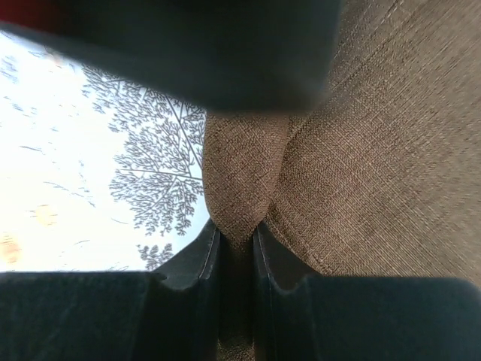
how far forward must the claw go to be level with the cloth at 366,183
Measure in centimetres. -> 0.9cm
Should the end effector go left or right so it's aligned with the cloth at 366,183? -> right
